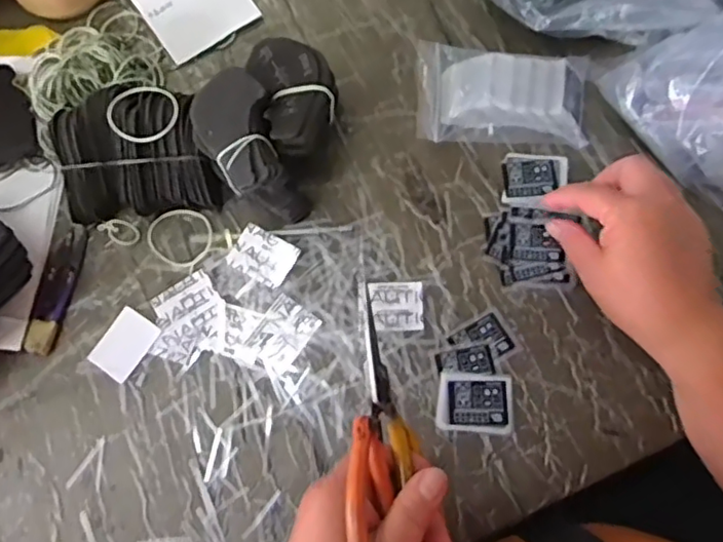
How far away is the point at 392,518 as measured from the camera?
1.020 feet

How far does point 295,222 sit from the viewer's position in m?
0.491

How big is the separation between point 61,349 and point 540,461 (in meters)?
0.358

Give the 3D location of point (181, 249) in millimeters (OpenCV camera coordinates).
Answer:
(-141, -17, 486)

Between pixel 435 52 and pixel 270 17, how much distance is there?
0.158m

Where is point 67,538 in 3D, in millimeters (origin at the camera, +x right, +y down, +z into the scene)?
(-199, 181, 420)

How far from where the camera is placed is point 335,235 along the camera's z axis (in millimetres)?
485

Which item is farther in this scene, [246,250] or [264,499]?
[246,250]

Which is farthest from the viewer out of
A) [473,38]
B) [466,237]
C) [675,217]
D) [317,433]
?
[473,38]

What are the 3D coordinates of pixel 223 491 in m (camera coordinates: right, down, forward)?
(-0.095, 0.151, 0.425)

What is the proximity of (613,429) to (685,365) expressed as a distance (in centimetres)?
7.4

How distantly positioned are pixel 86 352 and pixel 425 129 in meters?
0.309

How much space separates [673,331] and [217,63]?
42.4cm

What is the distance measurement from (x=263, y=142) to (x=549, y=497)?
31.4 centimetres

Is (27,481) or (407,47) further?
(407,47)

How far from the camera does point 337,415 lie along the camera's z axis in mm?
440

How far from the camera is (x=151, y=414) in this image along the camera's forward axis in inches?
17.60

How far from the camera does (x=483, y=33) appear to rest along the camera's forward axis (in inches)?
21.36

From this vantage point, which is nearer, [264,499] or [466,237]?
[264,499]

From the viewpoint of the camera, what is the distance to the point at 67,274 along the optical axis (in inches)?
19.17

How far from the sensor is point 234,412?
44.5 centimetres

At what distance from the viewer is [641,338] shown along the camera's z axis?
0.391 meters

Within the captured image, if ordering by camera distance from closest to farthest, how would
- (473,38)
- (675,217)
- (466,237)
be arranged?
(675,217) → (466,237) → (473,38)
